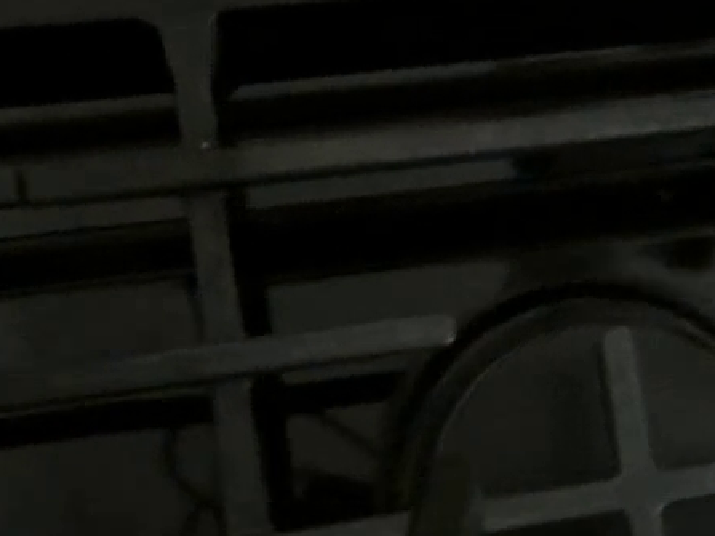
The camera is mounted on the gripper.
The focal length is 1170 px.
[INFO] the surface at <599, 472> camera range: 13.0 in.
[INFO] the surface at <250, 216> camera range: 13.1 in.
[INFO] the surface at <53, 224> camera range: 12.6 in.
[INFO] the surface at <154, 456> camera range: 13.1 in.
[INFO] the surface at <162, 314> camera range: 13.3 in.
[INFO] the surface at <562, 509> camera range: 11.6 in.
